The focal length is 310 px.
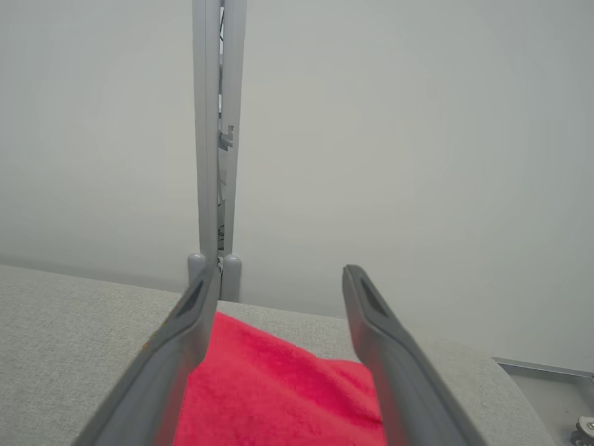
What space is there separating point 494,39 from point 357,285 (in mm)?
487

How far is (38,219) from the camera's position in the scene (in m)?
0.60

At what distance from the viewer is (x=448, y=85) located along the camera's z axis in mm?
458

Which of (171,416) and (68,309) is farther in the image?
(68,309)

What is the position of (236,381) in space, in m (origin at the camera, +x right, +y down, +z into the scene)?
(-0.044, 0.116, 0.213)

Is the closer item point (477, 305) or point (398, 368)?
point (398, 368)

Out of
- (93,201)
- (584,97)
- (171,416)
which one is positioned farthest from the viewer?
(93,201)

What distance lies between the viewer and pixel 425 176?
52.3 cm

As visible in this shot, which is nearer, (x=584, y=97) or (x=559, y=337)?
(x=584, y=97)

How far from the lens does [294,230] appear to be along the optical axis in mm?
589

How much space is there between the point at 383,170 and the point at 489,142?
0.515 feet

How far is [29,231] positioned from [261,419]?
0.70 m

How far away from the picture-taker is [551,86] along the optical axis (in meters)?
0.45

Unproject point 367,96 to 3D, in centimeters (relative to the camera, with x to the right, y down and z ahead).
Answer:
(10.3, -18.4, 47.0)

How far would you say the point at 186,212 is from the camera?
575 mm

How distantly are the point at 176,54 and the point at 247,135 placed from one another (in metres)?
0.15

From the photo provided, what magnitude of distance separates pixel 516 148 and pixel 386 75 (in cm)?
23.2

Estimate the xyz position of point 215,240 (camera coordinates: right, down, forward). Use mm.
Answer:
(-165, 36, 608)

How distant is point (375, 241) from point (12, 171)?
70.5cm

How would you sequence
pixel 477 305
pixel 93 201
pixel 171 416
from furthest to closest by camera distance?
pixel 477 305, pixel 93 201, pixel 171 416

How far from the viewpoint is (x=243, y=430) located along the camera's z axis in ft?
0.62

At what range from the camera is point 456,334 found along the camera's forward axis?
2.275 feet

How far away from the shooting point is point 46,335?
0.26m
